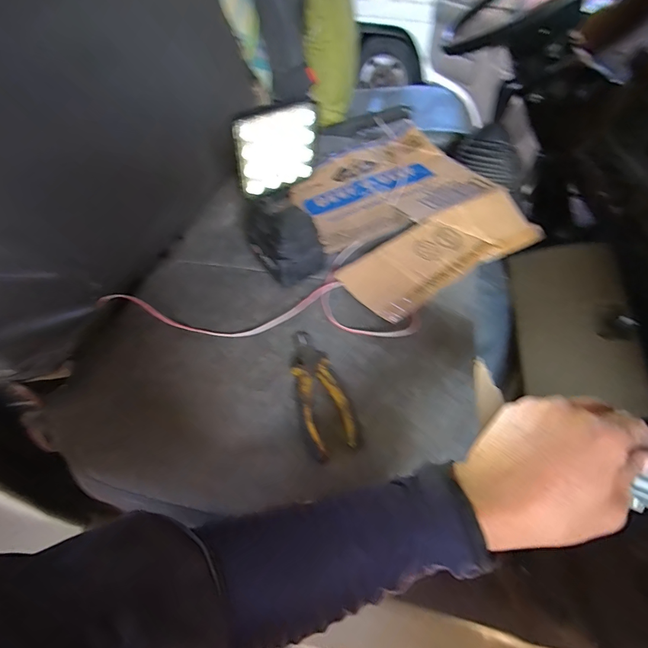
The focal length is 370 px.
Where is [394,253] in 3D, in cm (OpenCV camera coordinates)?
(10.8, -10.8, 56.5)

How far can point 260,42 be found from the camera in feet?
2.799

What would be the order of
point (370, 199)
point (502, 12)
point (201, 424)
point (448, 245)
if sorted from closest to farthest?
point (201, 424)
point (448, 245)
point (370, 199)
point (502, 12)

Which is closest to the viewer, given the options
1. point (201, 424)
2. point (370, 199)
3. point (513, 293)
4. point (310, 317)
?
point (201, 424)

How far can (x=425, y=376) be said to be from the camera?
0.438 metres

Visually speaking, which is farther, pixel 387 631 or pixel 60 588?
pixel 387 631

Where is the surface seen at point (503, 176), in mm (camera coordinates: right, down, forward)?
(423, -349, 864)

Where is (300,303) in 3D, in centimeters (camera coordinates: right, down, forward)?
(-3.3, -2.8, 49.9)

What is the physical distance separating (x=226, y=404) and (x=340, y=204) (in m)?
0.452

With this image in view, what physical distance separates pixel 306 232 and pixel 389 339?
0.178 m

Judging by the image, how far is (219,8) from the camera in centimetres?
69.8

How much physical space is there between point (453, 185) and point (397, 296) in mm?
330

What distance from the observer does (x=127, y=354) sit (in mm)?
464

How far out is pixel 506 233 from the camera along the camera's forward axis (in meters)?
0.624

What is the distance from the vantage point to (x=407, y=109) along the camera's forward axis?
843 millimetres

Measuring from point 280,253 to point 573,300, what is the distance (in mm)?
585

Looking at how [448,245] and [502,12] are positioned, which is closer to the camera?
[448,245]

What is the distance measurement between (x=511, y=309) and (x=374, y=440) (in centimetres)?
53.8

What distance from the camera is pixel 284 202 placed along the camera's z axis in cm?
49.4

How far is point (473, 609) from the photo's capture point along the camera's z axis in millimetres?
646

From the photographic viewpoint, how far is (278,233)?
1.585 feet

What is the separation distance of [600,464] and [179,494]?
332 millimetres

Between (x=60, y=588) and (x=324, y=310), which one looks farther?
(x=324, y=310)
